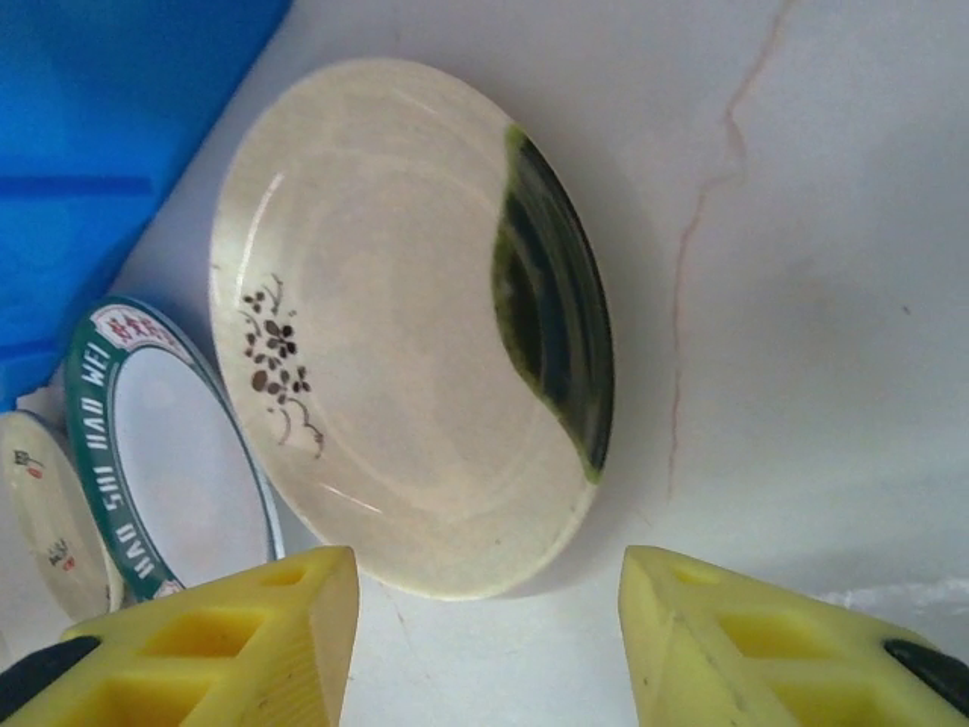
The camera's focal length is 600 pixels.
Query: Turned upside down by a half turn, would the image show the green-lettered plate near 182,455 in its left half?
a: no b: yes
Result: a: no
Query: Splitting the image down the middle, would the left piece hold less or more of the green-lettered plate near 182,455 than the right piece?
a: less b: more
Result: b: more
